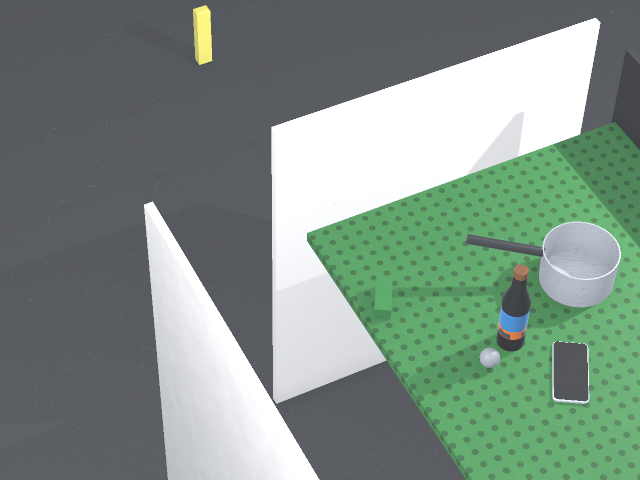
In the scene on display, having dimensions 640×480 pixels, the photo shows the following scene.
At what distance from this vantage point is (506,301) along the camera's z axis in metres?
3.54

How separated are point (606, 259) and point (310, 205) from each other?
71.3 cm

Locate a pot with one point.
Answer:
(570, 261)

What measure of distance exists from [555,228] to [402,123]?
468mm

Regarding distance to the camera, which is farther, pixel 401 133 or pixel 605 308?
pixel 401 133

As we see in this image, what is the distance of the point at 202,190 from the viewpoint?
16.622ft

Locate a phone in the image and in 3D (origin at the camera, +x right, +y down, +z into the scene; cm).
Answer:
(570, 372), at (52.8, 27.9, 359.4)

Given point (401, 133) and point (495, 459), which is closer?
point (495, 459)

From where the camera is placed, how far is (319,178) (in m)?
3.98

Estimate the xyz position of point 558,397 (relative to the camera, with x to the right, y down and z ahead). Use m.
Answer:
(0.496, 0.328, 3.550)

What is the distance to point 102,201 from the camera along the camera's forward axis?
5030 mm

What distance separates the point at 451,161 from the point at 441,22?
1.52 meters

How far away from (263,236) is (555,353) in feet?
4.92

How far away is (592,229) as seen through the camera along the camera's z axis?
377.0 centimetres

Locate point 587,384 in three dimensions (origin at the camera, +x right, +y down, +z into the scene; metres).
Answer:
(0.560, 0.303, 3.574)

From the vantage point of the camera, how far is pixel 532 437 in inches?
137.43

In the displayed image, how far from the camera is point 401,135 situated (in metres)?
4.01

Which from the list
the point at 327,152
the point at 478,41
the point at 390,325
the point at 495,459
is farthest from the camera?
the point at 478,41

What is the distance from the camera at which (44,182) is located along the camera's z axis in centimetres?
507.7
